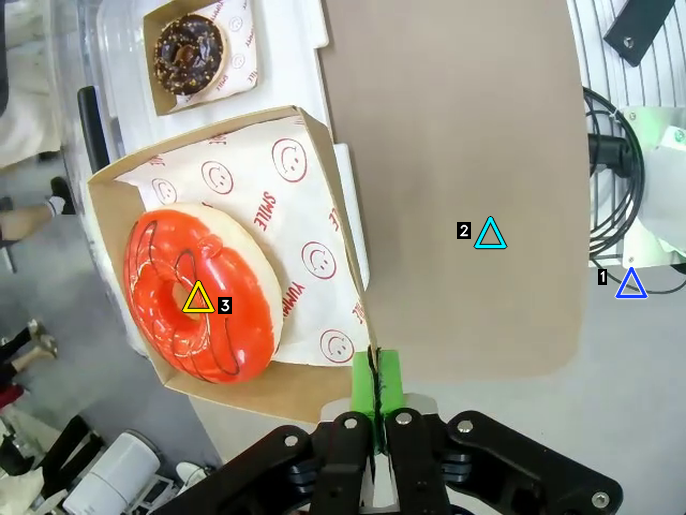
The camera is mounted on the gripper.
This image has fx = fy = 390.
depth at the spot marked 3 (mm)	159
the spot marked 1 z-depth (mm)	483
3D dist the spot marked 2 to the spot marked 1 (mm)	314
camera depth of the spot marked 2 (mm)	388
